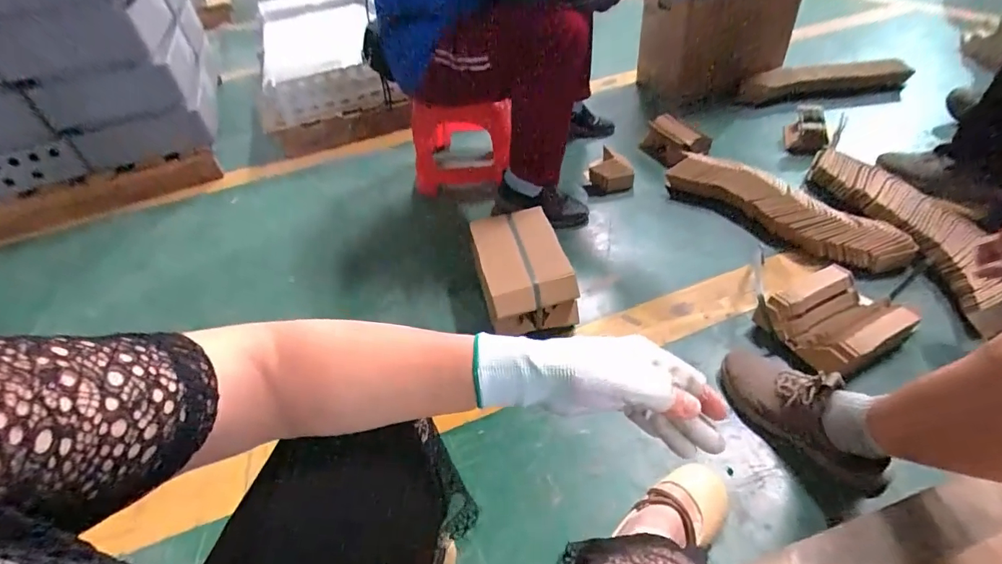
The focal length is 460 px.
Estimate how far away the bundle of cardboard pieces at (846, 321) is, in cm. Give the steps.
Edges: (785, 286), (885, 354)
True size ≈ 21.8 cm
Size in pixels = √((885 − 785)² + (354 − 286)²) = 121 px
Distance = focal length × true size ÷ size in pixels = 460 × 21.8 ÷ 121 = 82.9 cm
